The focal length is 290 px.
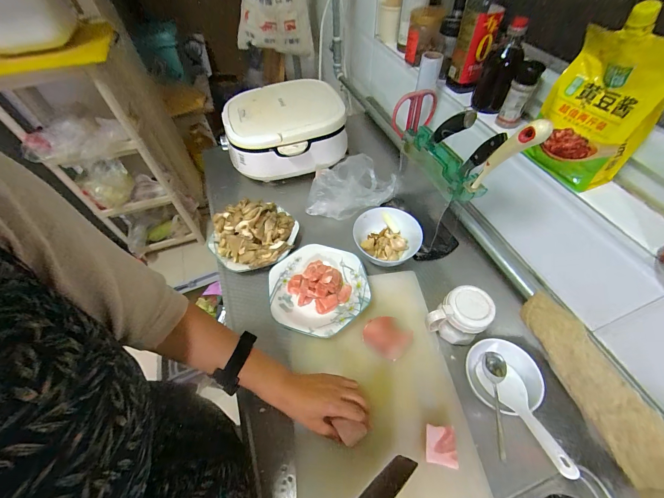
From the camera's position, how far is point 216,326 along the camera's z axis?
0.392 m

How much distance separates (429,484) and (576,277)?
0.410 m

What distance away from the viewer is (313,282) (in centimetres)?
57.9

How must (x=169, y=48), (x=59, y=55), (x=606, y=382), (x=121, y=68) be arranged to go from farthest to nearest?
(x=169, y=48) > (x=121, y=68) > (x=59, y=55) > (x=606, y=382)

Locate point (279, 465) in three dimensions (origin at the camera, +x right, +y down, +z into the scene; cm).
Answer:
(-8.2, 33.7, 44.3)

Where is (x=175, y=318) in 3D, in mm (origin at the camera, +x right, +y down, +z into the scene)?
(-191, 85, 350)

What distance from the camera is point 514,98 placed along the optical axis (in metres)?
0.511

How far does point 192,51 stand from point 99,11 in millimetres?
1146

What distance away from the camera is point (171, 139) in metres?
1.535

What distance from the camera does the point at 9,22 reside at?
2.692 ft

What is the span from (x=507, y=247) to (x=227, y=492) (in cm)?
59.6

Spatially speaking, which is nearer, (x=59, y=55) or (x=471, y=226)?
(x=471, y=226)

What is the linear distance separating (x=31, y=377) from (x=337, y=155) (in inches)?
30.03

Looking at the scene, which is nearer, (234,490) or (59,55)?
(234,490)

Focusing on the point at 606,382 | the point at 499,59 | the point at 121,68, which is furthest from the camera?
the point at 121,68

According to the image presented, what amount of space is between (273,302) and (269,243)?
0.468 feet

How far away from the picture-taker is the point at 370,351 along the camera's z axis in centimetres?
52.4

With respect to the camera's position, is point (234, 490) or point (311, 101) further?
point (311, 101)

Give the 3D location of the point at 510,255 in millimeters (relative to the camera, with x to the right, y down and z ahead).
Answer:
(349, 13, 558)

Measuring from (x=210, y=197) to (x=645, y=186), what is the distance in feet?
6.222

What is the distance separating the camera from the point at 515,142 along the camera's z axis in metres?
0.359

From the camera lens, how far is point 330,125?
717 mm

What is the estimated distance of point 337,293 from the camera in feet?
1.906
